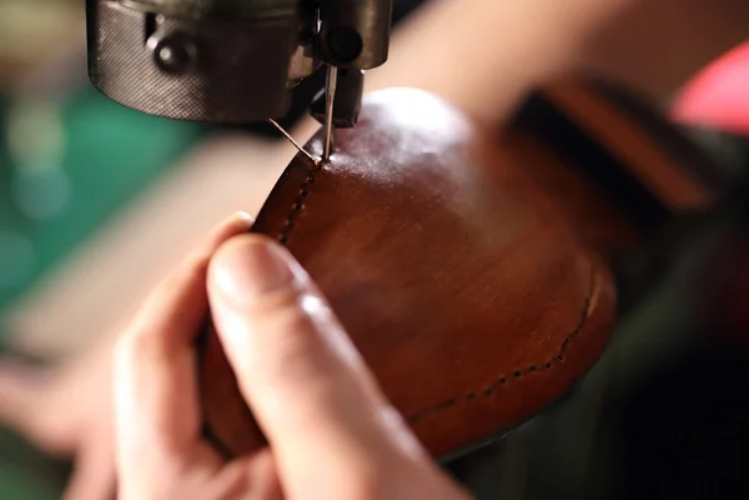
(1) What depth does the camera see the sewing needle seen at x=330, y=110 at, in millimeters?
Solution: Approx. 341 mm.
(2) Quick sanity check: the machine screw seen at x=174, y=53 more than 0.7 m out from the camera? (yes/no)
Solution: No.
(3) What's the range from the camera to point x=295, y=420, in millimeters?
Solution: Approx. 314 mm.
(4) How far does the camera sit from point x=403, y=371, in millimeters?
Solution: Approx. 337 mm.
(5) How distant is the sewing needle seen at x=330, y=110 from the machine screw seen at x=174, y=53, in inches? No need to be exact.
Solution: Approx. 2 in.
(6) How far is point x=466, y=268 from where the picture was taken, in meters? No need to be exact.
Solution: Approx. 0.35 m.
